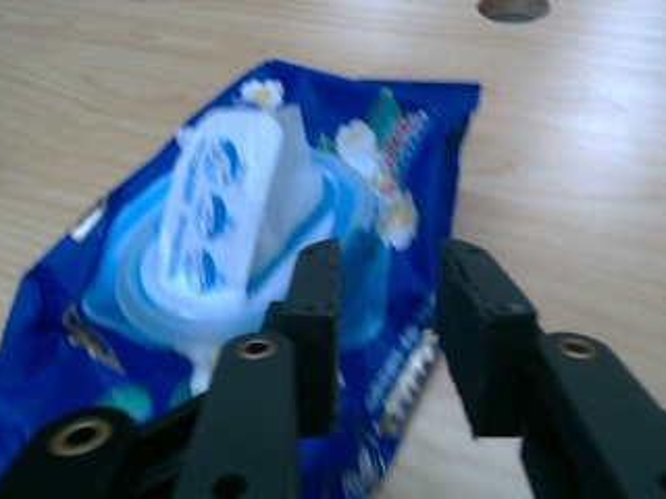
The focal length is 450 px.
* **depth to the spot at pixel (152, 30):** 36.4 cm.
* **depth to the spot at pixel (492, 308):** 7.3 cm.
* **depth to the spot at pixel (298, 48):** 31.7 cm.
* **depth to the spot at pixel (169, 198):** 14.9 cm.
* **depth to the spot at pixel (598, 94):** 24.6 cm.
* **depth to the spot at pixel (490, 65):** 27.5 cm.
